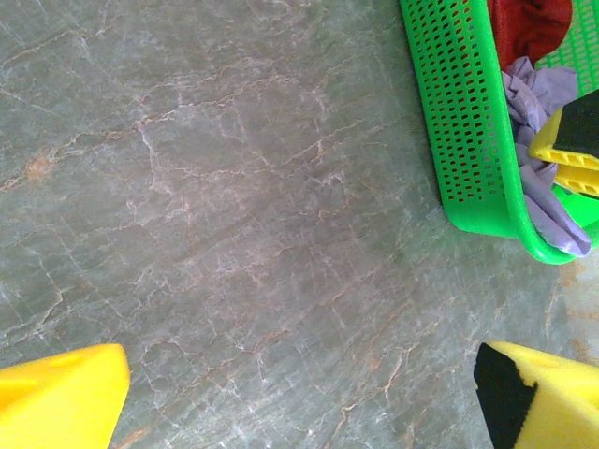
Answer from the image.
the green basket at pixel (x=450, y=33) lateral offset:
Right by 127 mm.
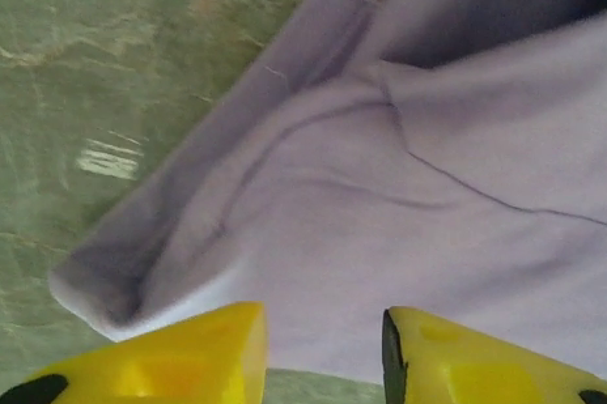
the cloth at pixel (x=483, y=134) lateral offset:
Right by 45 mm.
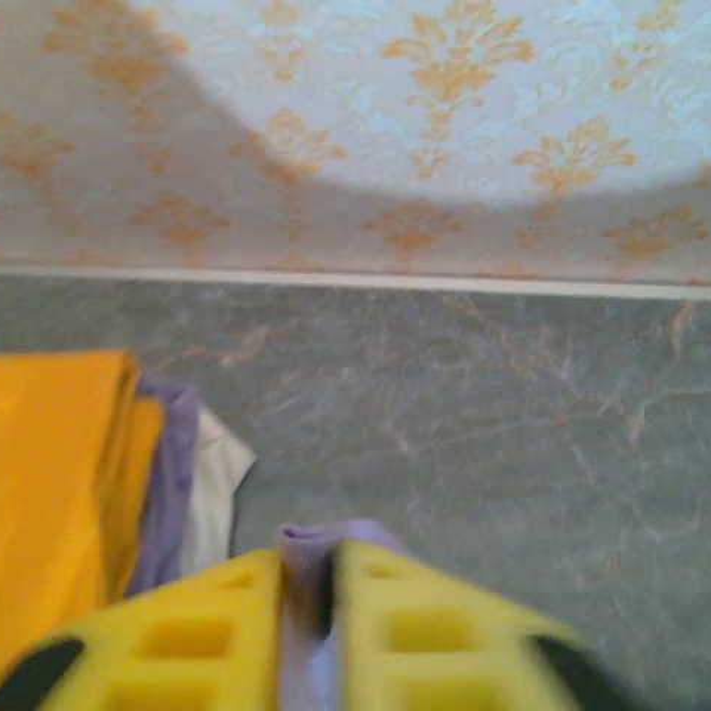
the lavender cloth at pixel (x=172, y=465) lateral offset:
Left by 67 mm.
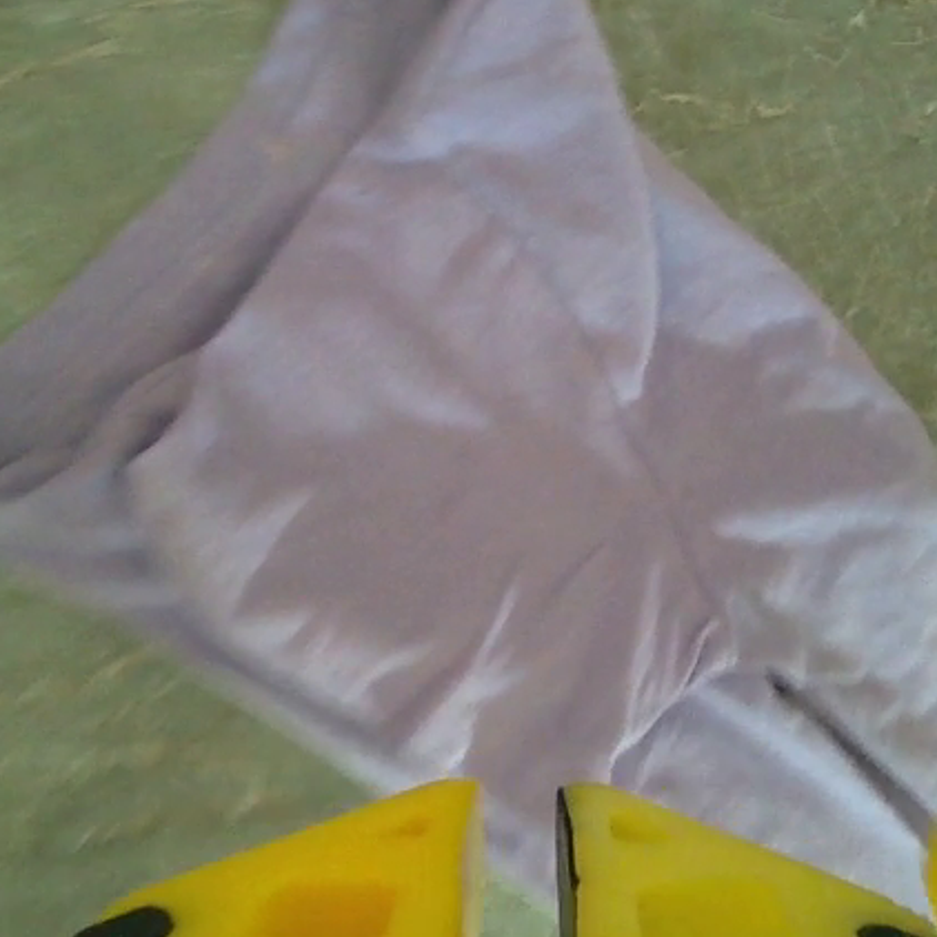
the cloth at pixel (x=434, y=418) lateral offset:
Left by 25 mm.
